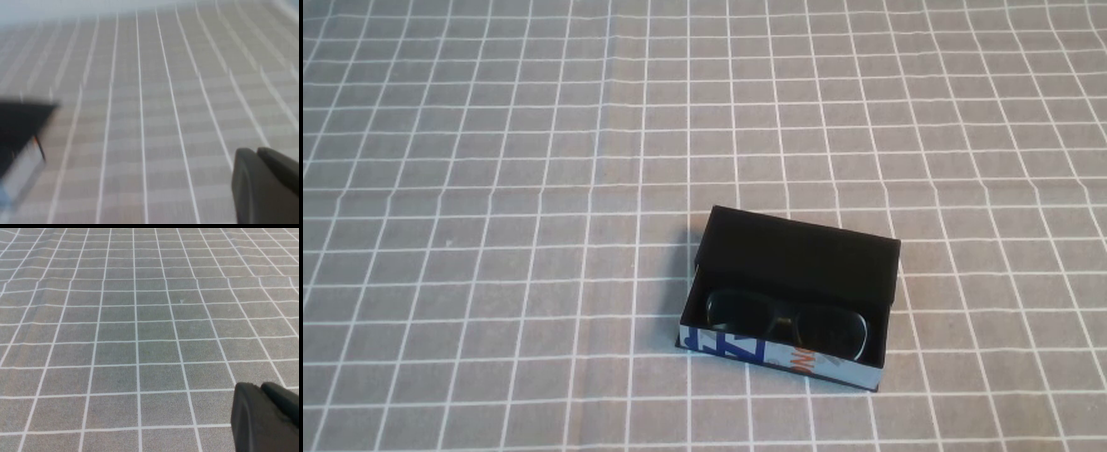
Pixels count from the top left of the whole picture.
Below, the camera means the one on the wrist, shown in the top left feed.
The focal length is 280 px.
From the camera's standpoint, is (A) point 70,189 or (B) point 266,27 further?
(B) point 266,27

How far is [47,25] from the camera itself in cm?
70.8

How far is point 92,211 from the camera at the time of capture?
0.28 m

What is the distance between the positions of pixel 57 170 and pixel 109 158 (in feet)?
0.20

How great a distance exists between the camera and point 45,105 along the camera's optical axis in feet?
1.22

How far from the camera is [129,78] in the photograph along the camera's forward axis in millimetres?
480

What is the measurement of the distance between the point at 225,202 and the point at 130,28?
484mm

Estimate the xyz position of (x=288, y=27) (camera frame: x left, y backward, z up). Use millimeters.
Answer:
(-293, -579, 179)

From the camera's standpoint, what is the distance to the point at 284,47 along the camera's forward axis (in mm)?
518

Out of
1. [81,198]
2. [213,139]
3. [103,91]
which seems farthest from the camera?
[103,91]

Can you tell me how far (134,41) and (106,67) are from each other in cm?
11.5

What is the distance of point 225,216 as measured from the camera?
270mm

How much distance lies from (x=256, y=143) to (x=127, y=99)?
19.6 cm

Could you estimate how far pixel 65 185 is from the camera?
0.31 metres

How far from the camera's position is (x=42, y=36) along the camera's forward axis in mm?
653

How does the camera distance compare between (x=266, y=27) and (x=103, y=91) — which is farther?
(x=266, y=27)

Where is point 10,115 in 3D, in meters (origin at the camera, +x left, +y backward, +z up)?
(0.172, -0.360, 0.000)

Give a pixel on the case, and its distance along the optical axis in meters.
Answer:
[21, 135], 0.328 meters
